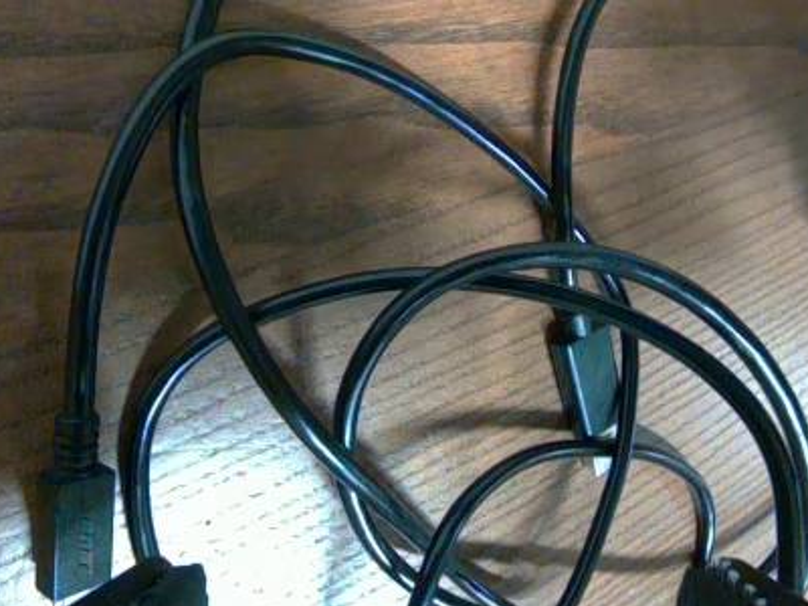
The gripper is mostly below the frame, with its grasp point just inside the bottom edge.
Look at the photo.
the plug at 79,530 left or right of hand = Left.
